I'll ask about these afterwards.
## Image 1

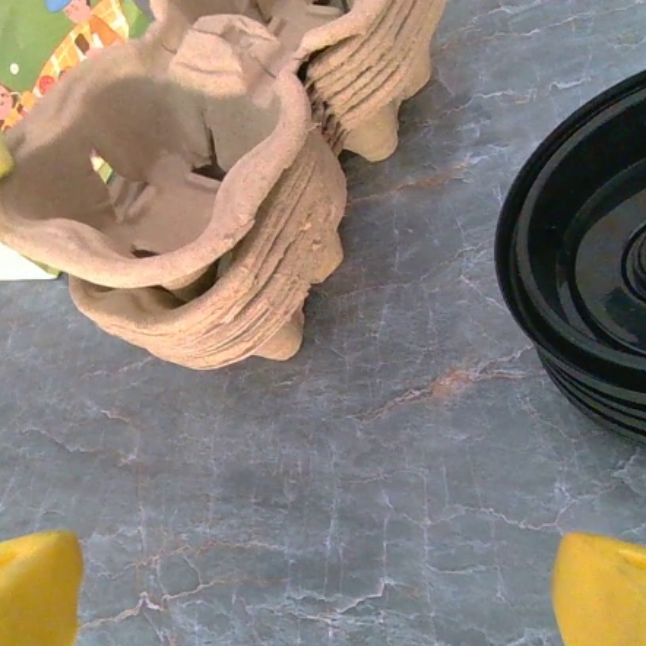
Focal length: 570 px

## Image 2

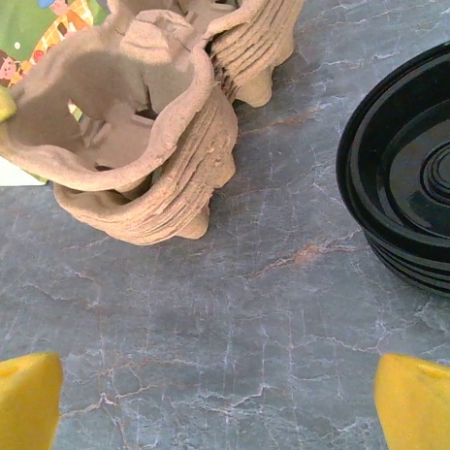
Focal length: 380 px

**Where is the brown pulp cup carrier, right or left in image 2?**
Left

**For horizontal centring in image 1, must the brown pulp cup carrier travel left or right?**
Right

